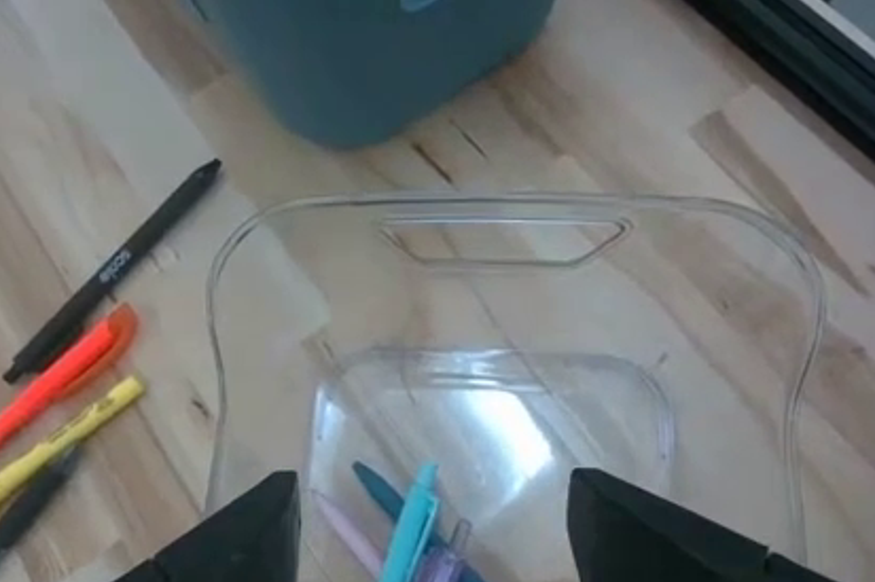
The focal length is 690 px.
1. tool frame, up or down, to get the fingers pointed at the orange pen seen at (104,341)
Move down.
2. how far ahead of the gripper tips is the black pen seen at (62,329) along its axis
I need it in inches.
About 8.5 inches.
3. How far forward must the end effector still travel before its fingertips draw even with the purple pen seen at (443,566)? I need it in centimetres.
Something like 12.0 centimetres.
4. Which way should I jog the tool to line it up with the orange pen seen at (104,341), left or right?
I'd say left.
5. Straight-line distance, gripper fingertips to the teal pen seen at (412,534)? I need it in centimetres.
Around 15.1 centimetres, I'd say.
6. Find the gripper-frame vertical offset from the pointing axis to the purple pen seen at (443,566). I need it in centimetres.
It's 10.0 centimetres down in the gripper's frame.
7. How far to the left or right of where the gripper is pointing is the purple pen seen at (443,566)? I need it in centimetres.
Estimate: 1.7 centimetres right.
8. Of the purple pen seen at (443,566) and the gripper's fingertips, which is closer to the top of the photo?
The gripper's fingertips are nearer the top of the photo than the purple pen seen at (443,566).
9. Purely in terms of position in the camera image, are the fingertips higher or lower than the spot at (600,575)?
The fingertips are higher in the camera image.
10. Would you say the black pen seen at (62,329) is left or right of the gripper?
Should be left.
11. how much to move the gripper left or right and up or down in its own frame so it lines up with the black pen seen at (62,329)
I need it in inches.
Move 6.1 inches left and 1.5 inches down.
